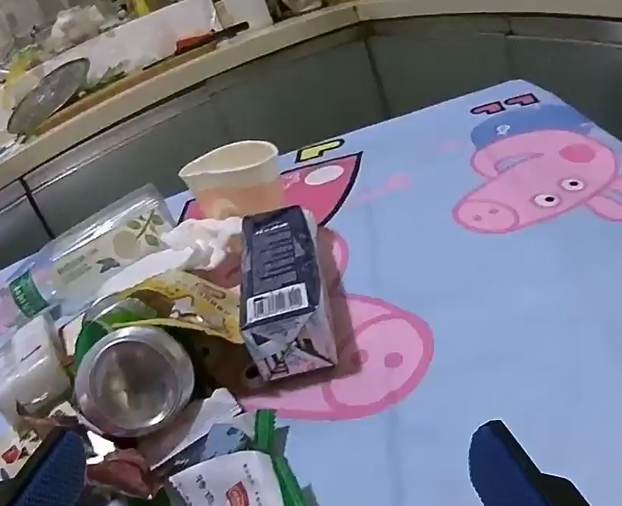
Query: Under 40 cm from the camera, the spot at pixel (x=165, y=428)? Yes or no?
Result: yes
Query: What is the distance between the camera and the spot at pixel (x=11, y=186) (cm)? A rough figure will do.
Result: Maybe 74 cm.
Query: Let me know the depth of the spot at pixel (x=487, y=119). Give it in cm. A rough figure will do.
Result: The camera is 48 cm from the spot at pixel (x=487, y=119).
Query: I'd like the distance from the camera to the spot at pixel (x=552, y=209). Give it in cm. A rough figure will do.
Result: Around 33 cm.
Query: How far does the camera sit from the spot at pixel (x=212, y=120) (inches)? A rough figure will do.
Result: Depth: 35 in.
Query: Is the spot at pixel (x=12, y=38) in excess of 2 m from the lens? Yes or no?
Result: no
